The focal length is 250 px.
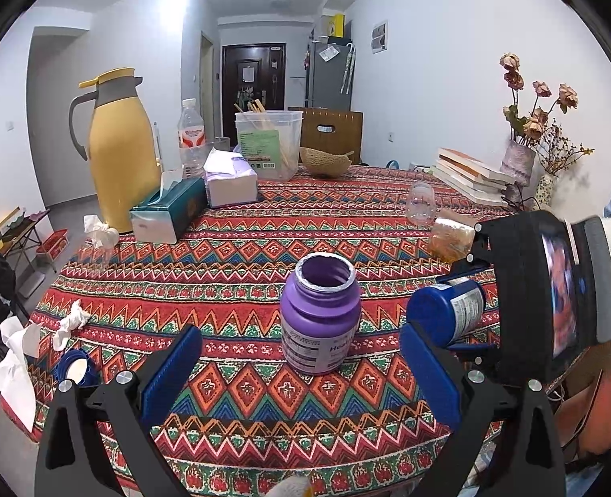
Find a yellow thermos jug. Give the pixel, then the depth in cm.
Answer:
[119,147], 30.0 cm

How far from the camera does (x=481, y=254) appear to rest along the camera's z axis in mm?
171

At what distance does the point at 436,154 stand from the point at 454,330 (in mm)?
1507

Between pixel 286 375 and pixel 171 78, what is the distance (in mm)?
2875

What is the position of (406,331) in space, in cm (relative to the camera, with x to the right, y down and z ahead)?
(4.9, 4.0, 10.7)

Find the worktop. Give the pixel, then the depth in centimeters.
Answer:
[237, 275], 30.7 centimeters

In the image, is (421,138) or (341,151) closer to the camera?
(341,151)

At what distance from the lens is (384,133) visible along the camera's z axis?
2.030m

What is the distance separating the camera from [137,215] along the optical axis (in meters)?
0.328

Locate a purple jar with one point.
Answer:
(321, 313)

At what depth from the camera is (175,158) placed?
2366mm

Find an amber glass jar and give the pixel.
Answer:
(449, 237)

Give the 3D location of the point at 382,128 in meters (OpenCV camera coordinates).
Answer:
(0.729, -1.131, 2.044)

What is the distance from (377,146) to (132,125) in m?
2.269

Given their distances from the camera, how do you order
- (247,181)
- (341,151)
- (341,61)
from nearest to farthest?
(247,181) < (341,151) < (341,61)

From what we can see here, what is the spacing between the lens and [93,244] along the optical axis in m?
0.329

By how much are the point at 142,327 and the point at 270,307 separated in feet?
0.494

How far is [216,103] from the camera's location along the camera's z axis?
3669mm

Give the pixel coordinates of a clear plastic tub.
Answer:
(269, 143)

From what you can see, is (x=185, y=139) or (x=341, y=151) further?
(x=341, y=151)

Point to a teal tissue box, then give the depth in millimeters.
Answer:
[167, 215], 326 millimeters

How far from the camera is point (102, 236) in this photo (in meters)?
0.327

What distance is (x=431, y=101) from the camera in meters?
1.258
